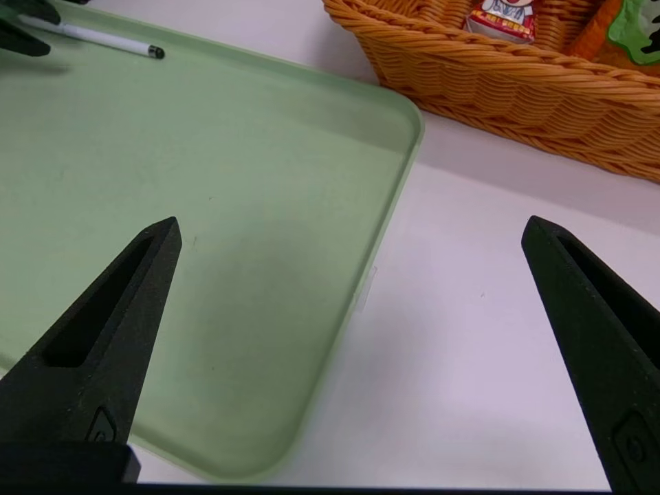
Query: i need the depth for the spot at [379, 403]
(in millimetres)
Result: 235 mm
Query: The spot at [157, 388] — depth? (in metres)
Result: 0.236 m
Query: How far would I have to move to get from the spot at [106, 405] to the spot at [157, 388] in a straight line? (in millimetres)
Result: 182 mm
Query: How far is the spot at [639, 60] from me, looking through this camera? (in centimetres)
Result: 29.4 cm
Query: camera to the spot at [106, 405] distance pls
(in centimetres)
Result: 7.1 cm
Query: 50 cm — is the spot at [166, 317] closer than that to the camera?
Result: yes
